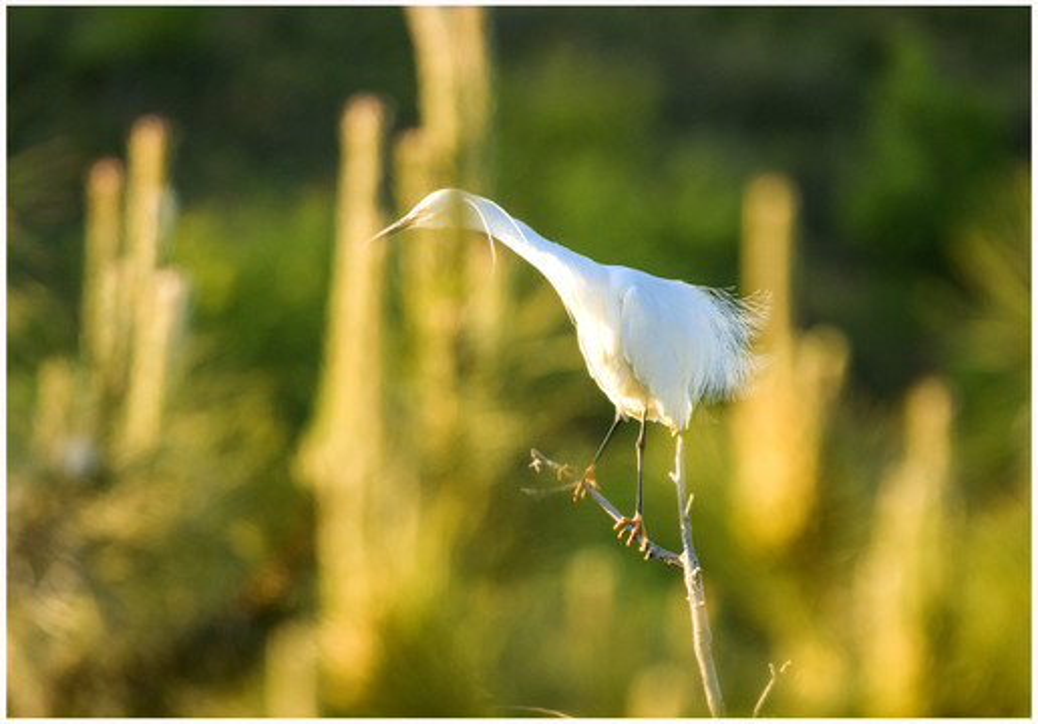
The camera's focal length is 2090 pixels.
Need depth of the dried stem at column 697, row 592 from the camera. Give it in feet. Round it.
9 feet
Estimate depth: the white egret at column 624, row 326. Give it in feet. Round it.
8 feet
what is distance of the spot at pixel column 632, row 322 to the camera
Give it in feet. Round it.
8 feet
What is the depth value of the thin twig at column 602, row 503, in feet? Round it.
9 feet
